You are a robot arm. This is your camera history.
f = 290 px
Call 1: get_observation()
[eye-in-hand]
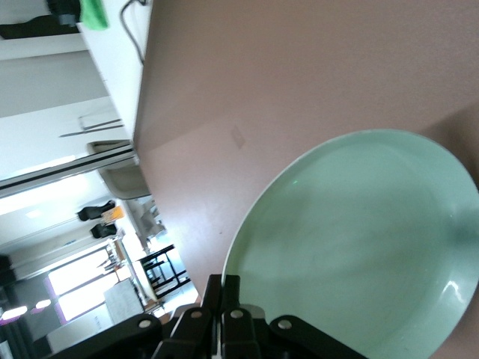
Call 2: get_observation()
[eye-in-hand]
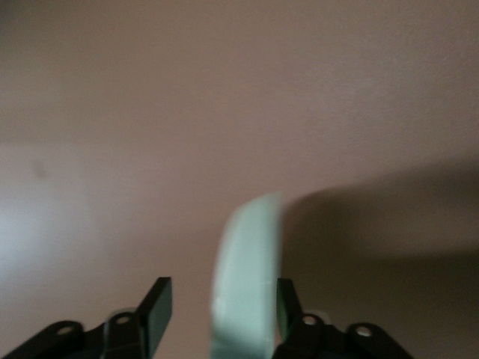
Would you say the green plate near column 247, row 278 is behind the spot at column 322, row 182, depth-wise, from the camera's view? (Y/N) N
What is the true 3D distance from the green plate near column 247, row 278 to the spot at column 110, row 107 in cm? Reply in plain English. 26.5 cm or so.
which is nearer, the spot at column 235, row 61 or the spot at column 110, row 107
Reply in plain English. The closer one is the spot at column 235, row 61.
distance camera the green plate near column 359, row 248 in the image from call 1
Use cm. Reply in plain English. Around 19.3 cm.
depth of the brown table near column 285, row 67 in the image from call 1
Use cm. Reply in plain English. I'd estimate 27.6 cm.
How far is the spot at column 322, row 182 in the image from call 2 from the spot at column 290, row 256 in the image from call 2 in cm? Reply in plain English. Roughly 7.2 cm.
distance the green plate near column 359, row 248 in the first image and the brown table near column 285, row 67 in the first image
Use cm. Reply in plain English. Approximately 17.8 cm.
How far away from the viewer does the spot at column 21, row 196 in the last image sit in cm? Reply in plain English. Looks like 46.4 cm.
